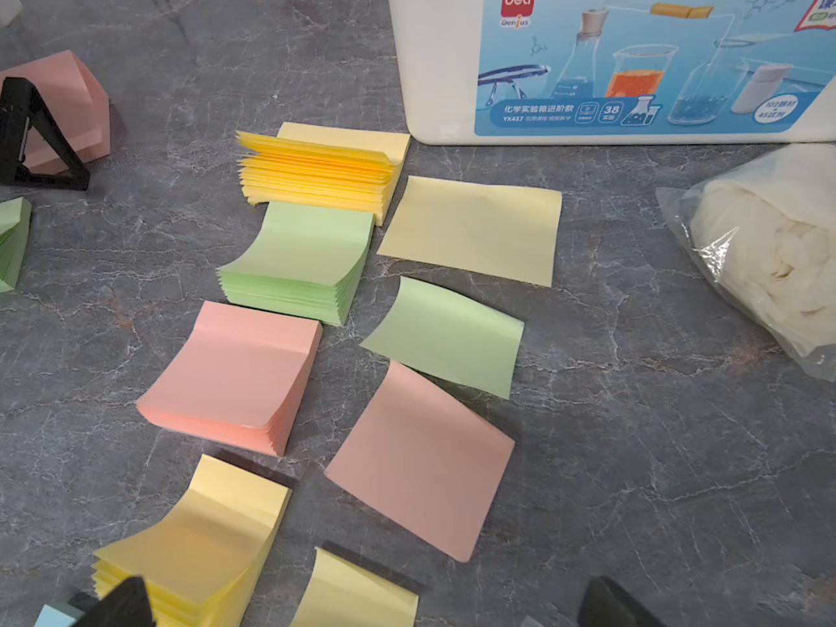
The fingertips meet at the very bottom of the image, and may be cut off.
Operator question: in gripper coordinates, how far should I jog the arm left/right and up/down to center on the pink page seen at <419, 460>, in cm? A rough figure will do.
3 cm to the right, then 5 cm down
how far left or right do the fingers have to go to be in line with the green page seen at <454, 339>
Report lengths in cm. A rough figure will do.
5 cm to the right
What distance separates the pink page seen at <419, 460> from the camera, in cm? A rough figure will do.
about 22 cm
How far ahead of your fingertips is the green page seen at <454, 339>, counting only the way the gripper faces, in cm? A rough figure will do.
about 16 cm
